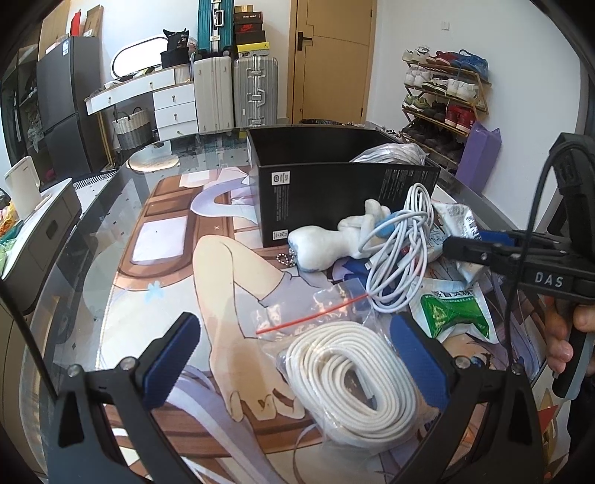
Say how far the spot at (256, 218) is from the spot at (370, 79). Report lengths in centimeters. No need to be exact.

266 cm

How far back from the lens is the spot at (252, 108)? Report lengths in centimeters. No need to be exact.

154 cm

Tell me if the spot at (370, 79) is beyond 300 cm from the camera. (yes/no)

no

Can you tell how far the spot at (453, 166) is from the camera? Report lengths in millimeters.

1191 mm

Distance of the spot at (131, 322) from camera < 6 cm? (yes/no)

no

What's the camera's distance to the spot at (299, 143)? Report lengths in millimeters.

252 mm

